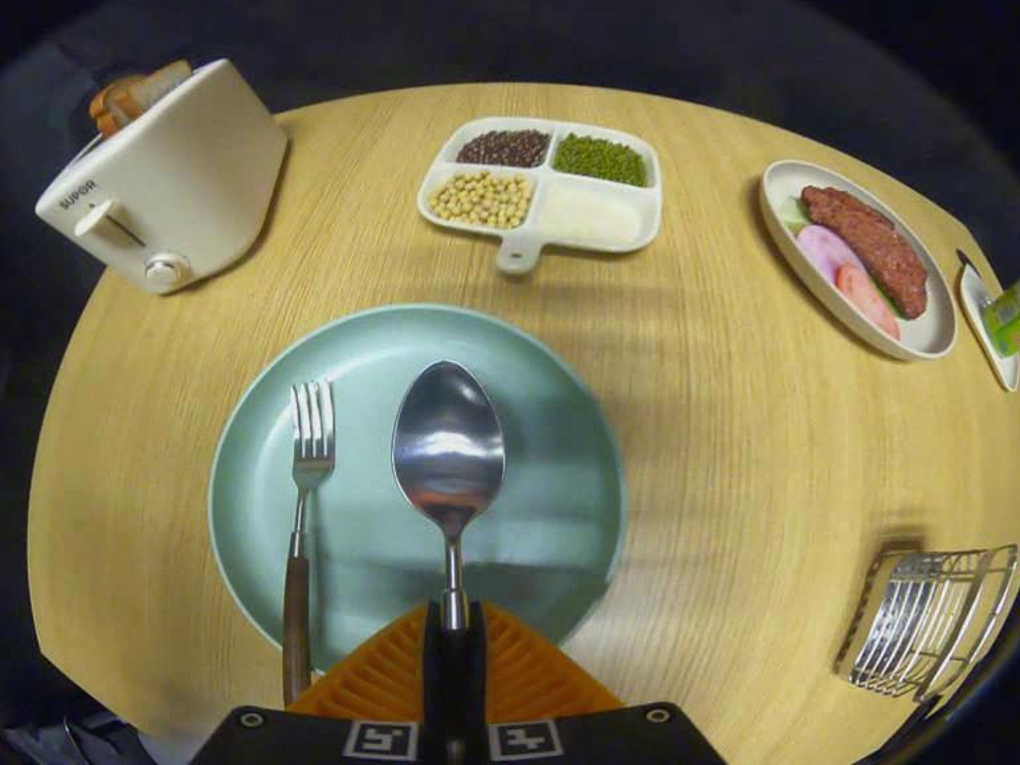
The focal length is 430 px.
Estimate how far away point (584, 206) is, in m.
0.248
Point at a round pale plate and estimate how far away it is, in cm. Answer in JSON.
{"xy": [542, 545], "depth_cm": 20.3}
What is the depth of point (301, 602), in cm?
18.4
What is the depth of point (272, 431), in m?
0.235
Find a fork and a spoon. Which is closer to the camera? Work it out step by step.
Fork: pixel (313, 393), depth ≈ 23.9 cm
Spoon: pixel (448, 436), depth ≈ 16.1 cm
Compare the depths: 16.1 < 23.9
Answer: spoon
